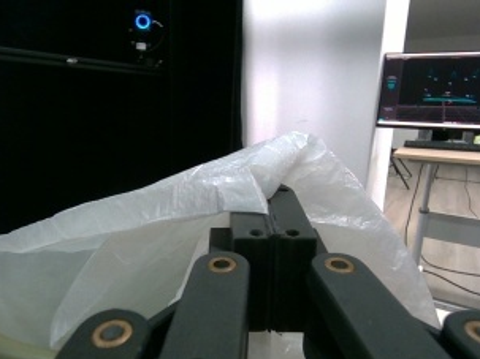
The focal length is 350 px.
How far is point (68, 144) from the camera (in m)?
1.283
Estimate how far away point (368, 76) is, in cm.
166.9
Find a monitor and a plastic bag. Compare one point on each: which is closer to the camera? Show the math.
Monitor: at (463, 90), depth ≈ 155.0 cm
Plastic bag: at (102, 256), depth ≈ 13.2 cm
Compare the depths: 13.2 < 155.0
Closer to the camera: plastic bag
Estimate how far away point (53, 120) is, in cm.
121.5
